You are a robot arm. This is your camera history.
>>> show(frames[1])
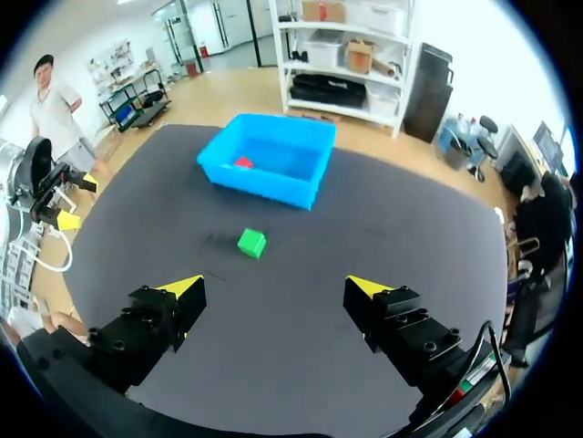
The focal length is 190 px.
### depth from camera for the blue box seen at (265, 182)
Around 12.2 inches

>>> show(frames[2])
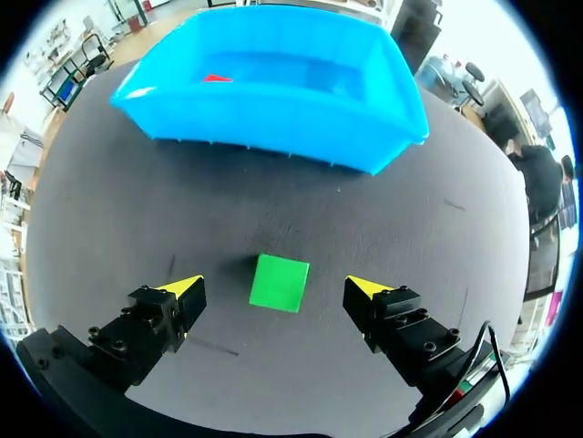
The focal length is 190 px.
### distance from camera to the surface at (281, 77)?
Around 6.7 inches

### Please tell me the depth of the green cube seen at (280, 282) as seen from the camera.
Around 4.1 inches

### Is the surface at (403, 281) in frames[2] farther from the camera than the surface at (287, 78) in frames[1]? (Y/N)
N

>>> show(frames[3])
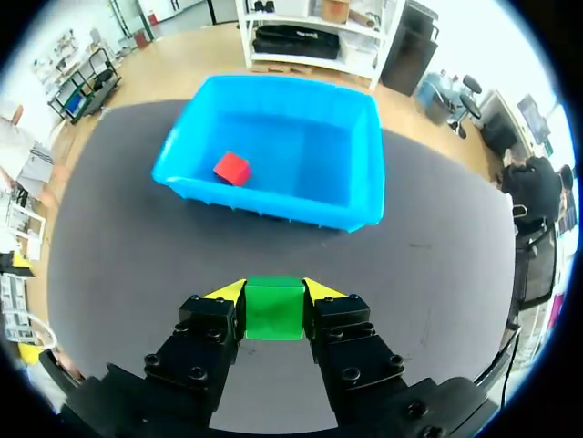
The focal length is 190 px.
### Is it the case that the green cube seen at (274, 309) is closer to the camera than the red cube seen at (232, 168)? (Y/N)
Y

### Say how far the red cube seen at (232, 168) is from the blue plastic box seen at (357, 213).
Around 5.5 inches

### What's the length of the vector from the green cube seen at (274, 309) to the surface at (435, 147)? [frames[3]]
Around 66.9 inches

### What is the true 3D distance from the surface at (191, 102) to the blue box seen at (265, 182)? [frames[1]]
Around 109.4 inches

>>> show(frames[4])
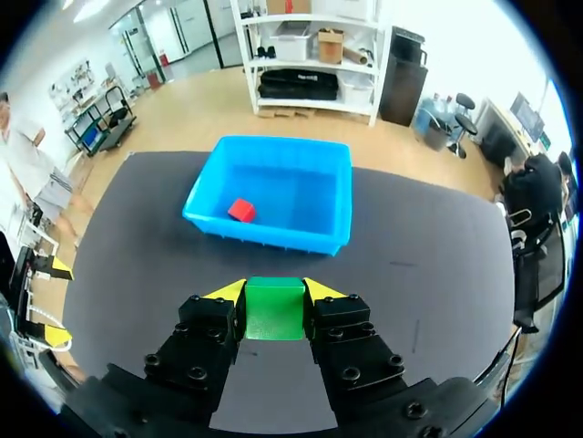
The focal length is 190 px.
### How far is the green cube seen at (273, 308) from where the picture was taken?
Around 3.8 inches

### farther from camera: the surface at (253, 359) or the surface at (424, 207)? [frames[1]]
The surface at (424, 207)

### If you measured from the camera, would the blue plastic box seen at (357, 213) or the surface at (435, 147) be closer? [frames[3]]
The blue plastic box seen at (357, 213)

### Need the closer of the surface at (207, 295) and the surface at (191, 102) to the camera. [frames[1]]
The surface at (207, 295)

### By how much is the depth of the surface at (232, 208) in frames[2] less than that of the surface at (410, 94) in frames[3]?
44.1 inches

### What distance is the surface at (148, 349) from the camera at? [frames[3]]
Around 6.7 inches

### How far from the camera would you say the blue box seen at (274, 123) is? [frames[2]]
Around 4.4 inches

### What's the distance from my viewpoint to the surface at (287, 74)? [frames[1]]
Around 60.0 inches

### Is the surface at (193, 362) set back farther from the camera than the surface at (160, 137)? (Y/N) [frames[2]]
N

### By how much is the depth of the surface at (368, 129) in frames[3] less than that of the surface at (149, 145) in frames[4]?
57.8 inches

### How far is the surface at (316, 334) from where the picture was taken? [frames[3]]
Around 2.9 inches

